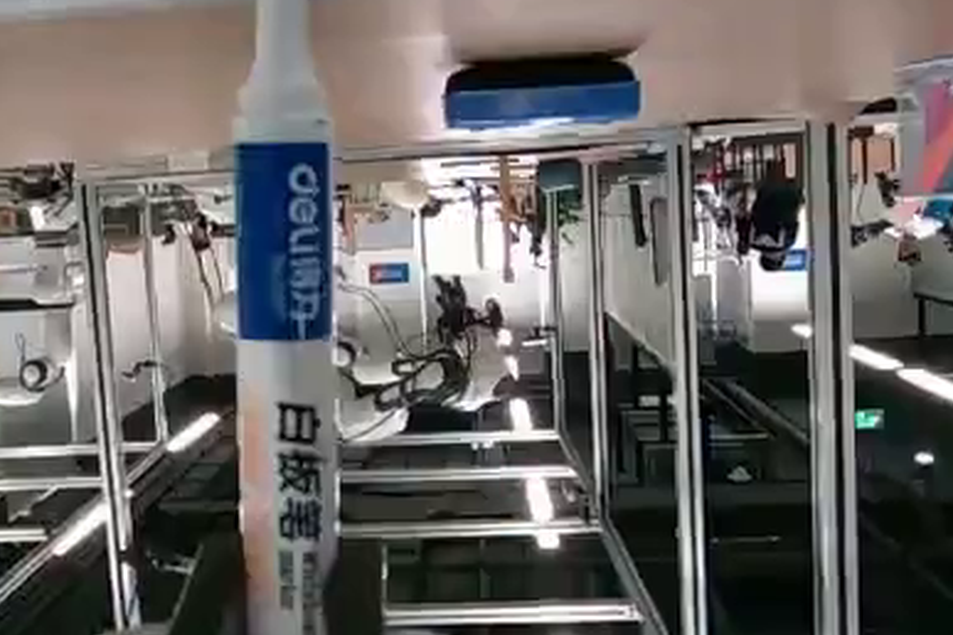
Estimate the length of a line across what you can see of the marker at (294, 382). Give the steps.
Physical span ≈ 1.3 cm
Opposite edges: (240, 383), (333, 382)
Span in the image = √((333 − 240)² + (383 − 382)²) = 93 px
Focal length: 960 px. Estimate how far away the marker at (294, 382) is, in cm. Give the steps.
Depth = focal length × physical span / span in the image = 960 × 1.3 / 93 = 13.4 cm
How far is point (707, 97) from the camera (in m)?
0.824
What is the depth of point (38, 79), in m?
0.460
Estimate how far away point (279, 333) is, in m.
0.134
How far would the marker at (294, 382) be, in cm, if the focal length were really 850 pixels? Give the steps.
Depth = focal length × physical span / span in the image = 850 × 1.3 / 93 = 11.9 cm
